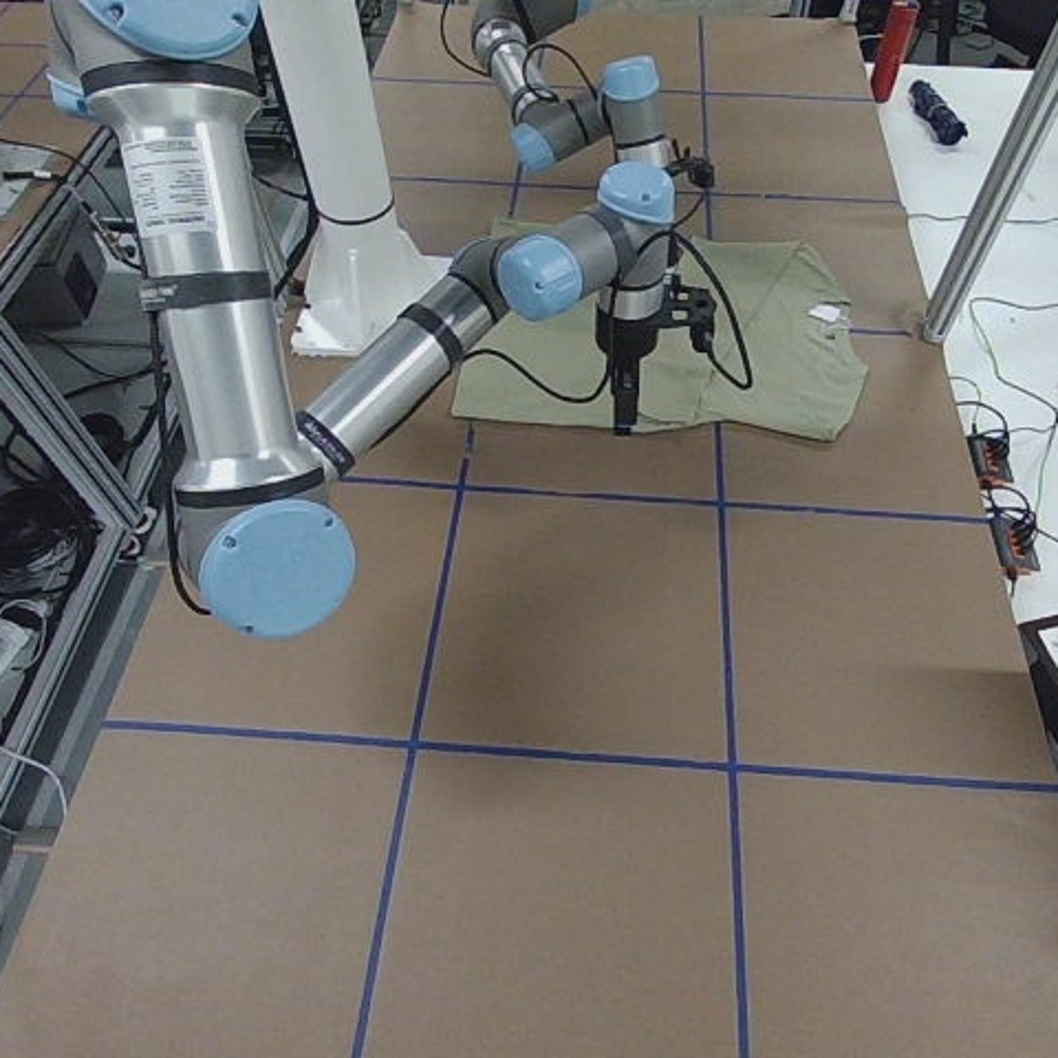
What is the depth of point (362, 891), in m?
0.925
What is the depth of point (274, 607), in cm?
63.7
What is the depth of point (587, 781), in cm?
99.5
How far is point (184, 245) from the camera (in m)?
0.580
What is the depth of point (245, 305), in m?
0.604
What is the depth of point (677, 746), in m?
1.018
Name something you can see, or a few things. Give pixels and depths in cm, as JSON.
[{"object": "orange black electronics board", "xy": [1015, 530], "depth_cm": 128.3}, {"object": "white shirt hang tag", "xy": [823, 311], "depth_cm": 147.3}, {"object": "white power strip", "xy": [7, 640], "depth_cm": 184.7}, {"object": "folded dark blue umbrella", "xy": [948, 128], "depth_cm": 196.6}, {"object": "black box under rack", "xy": [60, 292], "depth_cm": 242.6}, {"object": "red cylinder tube", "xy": [898, 31], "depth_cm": 197.6}]
